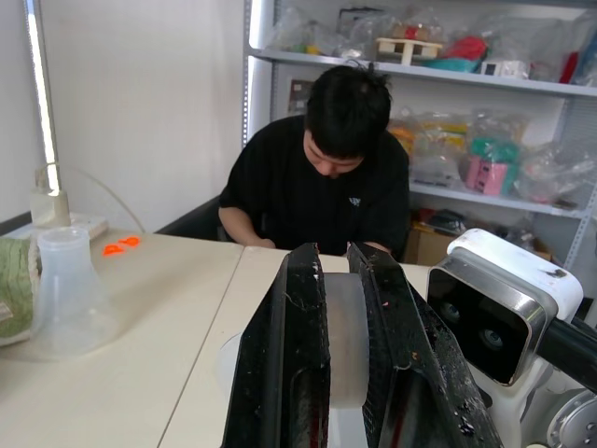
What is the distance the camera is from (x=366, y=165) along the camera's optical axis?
0.912 m

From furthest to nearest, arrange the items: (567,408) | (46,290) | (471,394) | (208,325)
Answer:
(208,325)
(46,290)
(567,408)
(471,394)

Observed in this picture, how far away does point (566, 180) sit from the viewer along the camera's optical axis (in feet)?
4.803

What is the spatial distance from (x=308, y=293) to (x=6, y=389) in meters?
0.418

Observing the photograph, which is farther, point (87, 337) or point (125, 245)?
point (125, 245)

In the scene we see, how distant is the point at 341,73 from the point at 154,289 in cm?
55.9

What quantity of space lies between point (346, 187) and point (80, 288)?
66.5 centimetres

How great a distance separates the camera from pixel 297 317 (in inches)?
2.60

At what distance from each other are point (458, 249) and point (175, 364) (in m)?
0.360

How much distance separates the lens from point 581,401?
0.188 metres

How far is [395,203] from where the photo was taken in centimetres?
94.4

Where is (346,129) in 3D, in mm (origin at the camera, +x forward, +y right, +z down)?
(752, 96, -203)

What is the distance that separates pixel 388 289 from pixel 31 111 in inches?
41.17

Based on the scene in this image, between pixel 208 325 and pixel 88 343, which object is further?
pixel 208 325

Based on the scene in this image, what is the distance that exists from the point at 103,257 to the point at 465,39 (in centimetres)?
151.0

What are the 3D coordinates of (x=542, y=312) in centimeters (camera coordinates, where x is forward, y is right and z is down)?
(12.0, 8.0, 2.8)

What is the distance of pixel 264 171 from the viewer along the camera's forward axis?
3.105 feet

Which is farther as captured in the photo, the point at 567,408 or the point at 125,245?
the point at 125,245

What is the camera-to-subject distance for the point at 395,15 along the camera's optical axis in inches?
54.42

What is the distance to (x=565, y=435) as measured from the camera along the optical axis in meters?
0.192

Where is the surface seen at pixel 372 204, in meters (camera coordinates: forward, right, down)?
(0.948, 0.188, -0.059)

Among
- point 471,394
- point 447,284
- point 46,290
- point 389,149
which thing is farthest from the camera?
point 389,149

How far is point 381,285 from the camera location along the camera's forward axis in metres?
0.076
